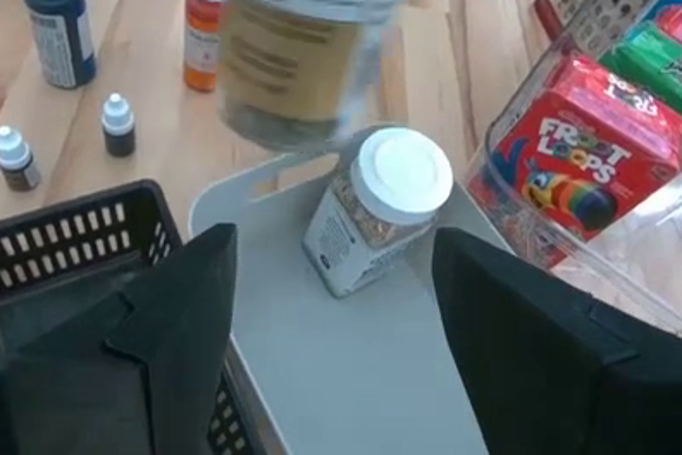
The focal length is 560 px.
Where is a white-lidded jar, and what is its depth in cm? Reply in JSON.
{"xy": [384, 199], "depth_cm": 24.2}
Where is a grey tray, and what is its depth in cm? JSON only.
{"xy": [341, 364], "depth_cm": 30.4}
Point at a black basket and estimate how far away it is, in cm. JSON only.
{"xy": [50, 252], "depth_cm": 28.5}
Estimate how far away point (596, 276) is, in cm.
37.0
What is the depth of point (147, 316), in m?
0.07
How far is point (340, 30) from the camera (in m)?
0.17
